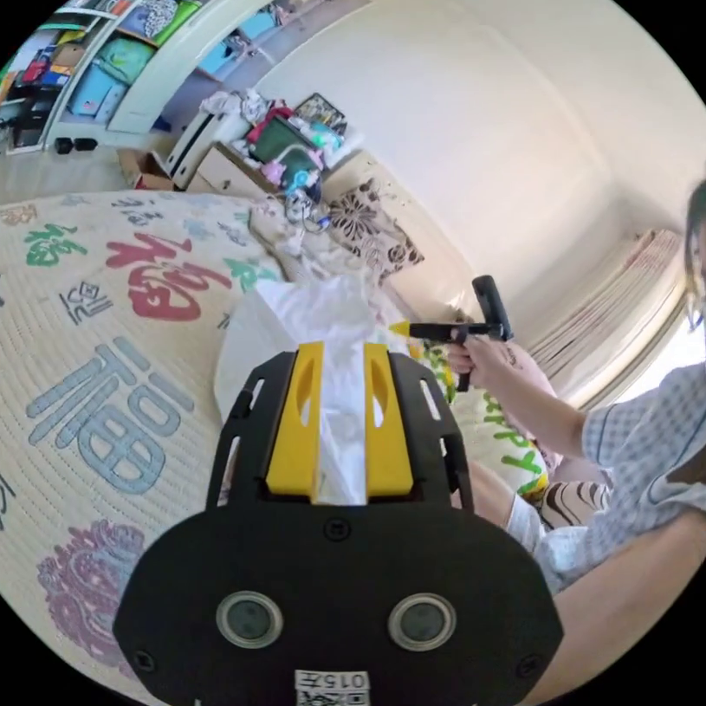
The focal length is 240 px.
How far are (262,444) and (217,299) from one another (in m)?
0.447

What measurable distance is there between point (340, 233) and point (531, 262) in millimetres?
1811

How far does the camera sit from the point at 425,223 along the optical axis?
1.711m

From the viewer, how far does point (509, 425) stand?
3.487ft

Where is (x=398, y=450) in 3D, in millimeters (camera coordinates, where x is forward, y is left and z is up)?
(73, -14, -31)

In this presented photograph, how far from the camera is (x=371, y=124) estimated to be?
1370 millimetres

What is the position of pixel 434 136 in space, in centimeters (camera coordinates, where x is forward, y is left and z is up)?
(138.6, -67.2, 170.6)

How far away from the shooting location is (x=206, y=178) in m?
1.112

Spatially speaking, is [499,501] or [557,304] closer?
[499,501]

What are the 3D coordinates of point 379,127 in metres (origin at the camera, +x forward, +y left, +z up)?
(1.382, -0.229, 1.752)

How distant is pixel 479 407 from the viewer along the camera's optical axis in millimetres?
1120

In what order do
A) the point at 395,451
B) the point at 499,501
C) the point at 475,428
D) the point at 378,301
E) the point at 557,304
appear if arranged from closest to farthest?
the point at 395,451 < the point at 499,501 < the point at 475,428 < the point at 378,301 < the point at 557,304

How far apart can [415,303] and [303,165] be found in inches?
54.42

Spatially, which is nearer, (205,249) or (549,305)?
(205,249)

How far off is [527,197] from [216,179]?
96.95 inches

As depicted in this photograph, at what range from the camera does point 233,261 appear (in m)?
0.542

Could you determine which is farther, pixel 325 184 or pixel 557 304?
pixel 557 304

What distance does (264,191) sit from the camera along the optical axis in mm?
1162

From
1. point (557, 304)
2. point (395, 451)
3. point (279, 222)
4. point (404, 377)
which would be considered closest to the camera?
point (395, 451)

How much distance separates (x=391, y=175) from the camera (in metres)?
1.563

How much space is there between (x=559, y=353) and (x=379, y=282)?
1.603 metres

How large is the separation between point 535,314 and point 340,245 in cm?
206.0

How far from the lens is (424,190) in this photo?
63.34 inches
